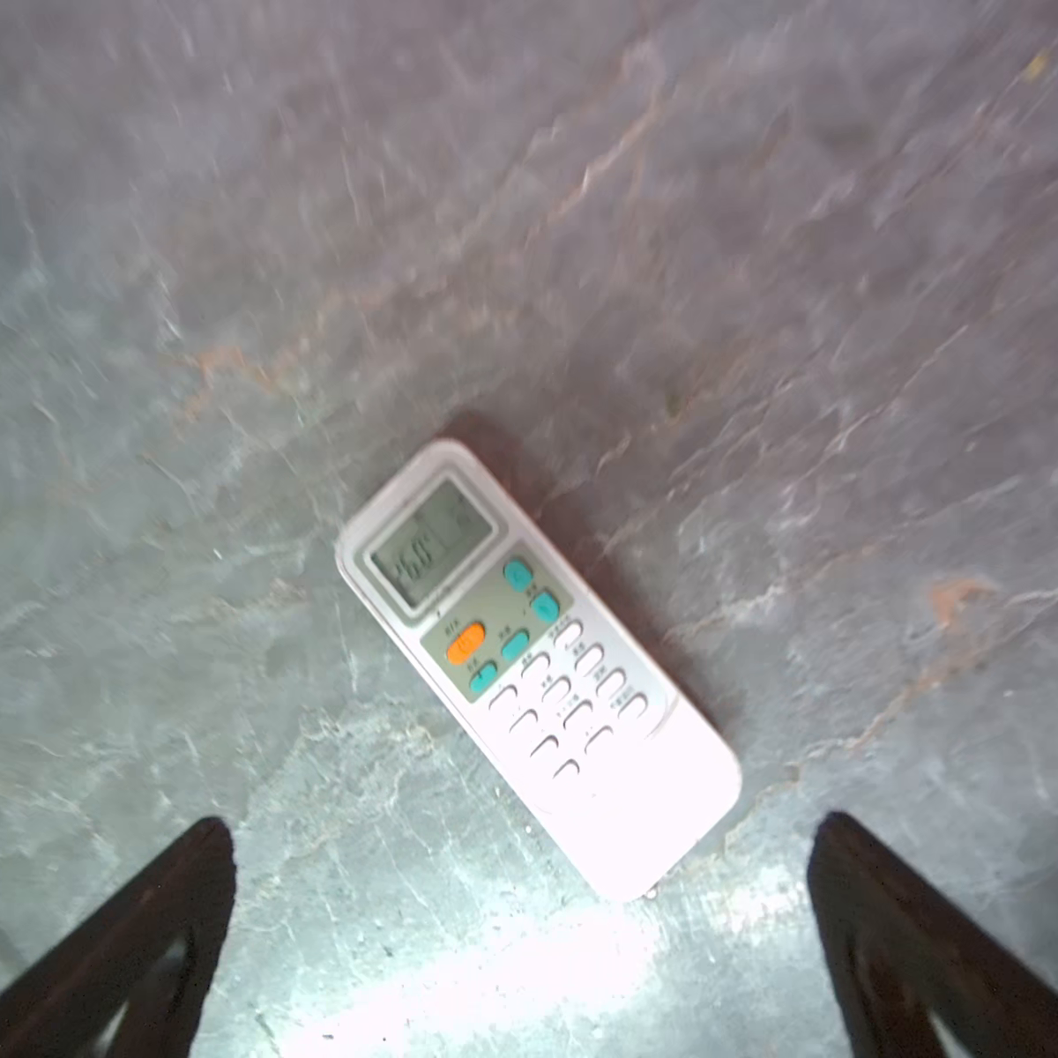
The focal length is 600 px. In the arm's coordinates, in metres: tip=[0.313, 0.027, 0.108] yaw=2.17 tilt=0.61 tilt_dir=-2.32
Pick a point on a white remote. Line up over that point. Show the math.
White remote: pixel (608, 755)
Where the gripper would land: (548, 738)
Gap right in the picture ≈ 0.017 m
Gap up in the picture ≈ -0.005 m
Picture right, in the arm's axes = (cos(yaw), sin(yaw)) = (cos(2.17), sin(2.17)) = (-0.564, 0.826)
Picture up, in the arm's axes = (-sin(yaw), cos(yaw)) = (-0.826, -0.564)
Move = gap right × picture right + gap up × picture up = 0.017 × (-0.564, 0.826) + (-0.005) × (-0.826, -0.564) = (-0.005, 0.017) m
Goal = tip + move = (0.313, 0.027) + (-0.005, 0.017) = (0.308, 0.044) m
Length of the move = √((-0.005)² + 0.017²) = 0.018 m
Lined up before the move (within 0.02 m)? 0.018 < 0.02, so yes
